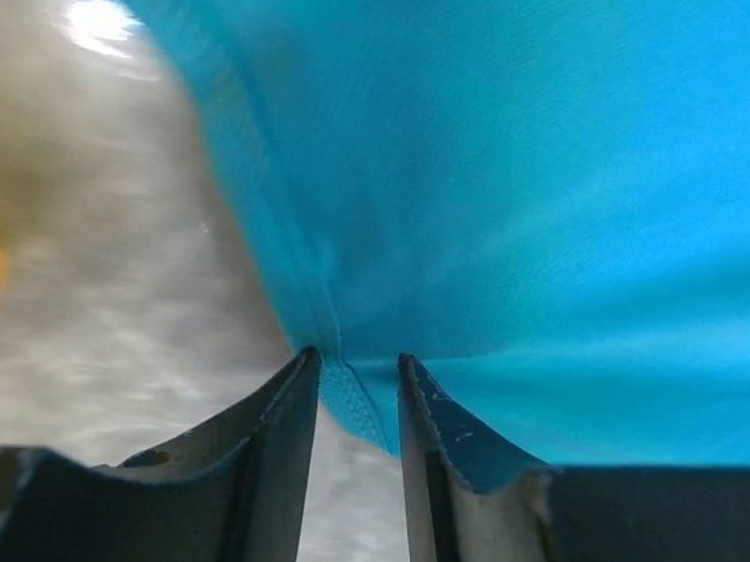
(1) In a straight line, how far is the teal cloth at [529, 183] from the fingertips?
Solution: 67mm
